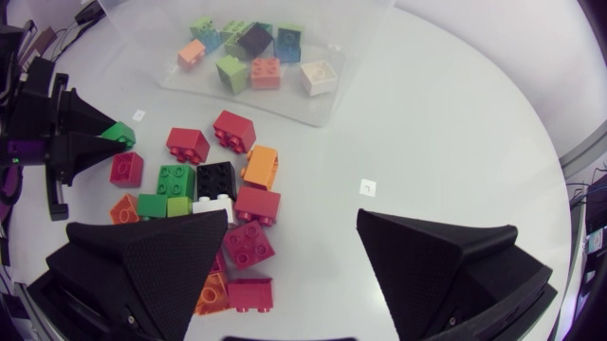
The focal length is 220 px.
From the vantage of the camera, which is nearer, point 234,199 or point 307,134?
point 234,199

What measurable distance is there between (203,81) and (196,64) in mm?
28

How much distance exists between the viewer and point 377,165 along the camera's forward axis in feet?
0.676

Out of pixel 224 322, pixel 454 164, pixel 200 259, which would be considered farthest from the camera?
pixel 454 164

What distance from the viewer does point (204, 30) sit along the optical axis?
127mm

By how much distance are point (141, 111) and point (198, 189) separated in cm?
15.6

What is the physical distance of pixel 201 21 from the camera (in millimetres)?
118

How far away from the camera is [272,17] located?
0.346 ft

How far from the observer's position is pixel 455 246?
38 millimetres

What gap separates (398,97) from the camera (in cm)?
24.6

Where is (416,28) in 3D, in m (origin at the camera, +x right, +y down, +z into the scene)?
(0.255, -0.274, 0.337)

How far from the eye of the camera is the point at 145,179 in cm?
18.7

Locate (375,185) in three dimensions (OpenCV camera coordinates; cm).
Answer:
(7.8, 2.5, 19.8)

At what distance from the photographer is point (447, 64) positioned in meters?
0.294

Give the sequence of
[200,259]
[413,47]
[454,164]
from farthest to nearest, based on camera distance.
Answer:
[413,47], [454,164], [200,259]

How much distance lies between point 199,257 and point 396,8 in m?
0.562

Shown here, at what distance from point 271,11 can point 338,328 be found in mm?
240

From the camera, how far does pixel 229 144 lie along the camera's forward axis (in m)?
0.190

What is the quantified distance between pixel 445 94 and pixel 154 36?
1.232 feet

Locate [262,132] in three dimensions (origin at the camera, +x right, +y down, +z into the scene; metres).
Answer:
(-0.033, -0.028, 0.215)

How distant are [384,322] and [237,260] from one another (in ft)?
0.478

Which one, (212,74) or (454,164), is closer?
(212,74)

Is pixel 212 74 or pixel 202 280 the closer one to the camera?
pixel 202 280
